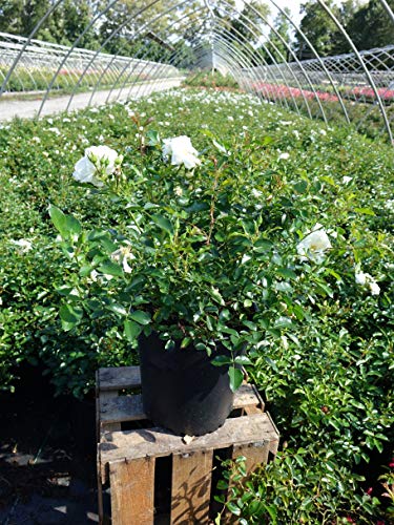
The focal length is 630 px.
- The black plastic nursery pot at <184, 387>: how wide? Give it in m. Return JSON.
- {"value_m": 0.236}
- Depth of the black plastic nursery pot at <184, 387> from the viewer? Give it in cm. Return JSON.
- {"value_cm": 143.2}
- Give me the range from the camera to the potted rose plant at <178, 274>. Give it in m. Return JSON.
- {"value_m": 1.362}
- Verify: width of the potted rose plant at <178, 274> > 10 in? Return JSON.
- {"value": true}
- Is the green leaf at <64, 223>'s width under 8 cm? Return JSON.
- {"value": true}
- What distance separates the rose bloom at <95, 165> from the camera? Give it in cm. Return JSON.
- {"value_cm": 130.7}
